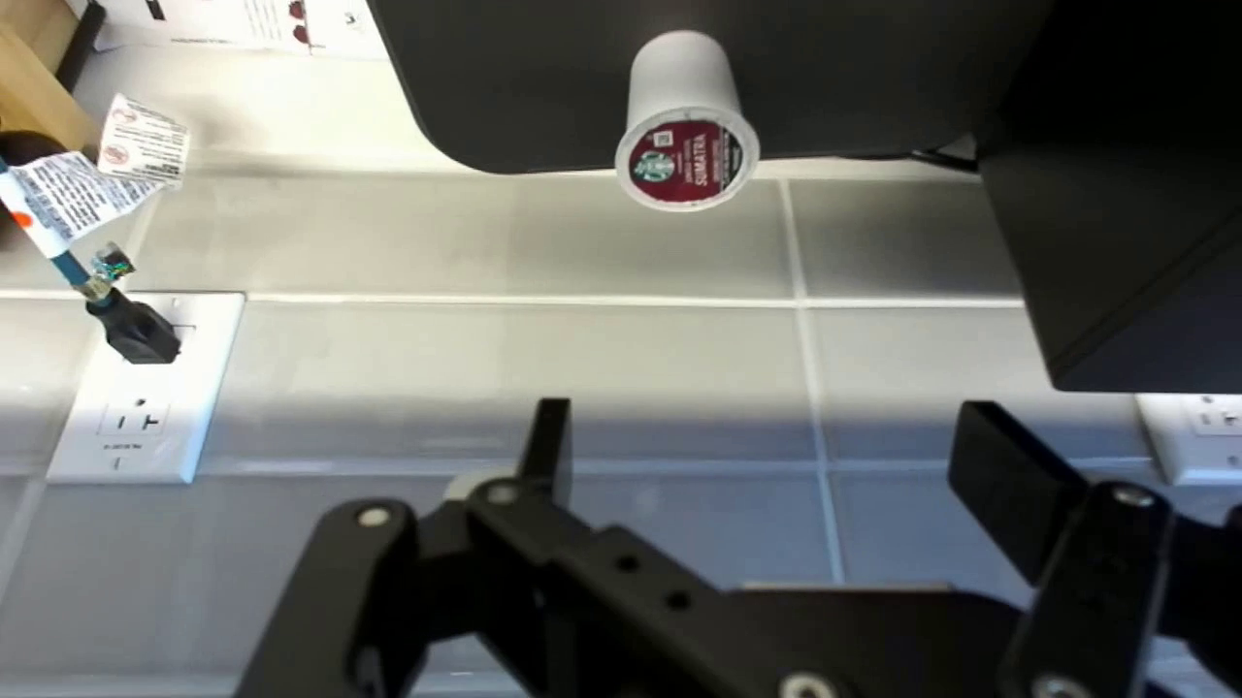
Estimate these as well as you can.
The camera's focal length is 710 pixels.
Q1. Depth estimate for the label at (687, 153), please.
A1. About 24 centimeters.

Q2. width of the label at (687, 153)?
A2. Roughly 4 centimeters.

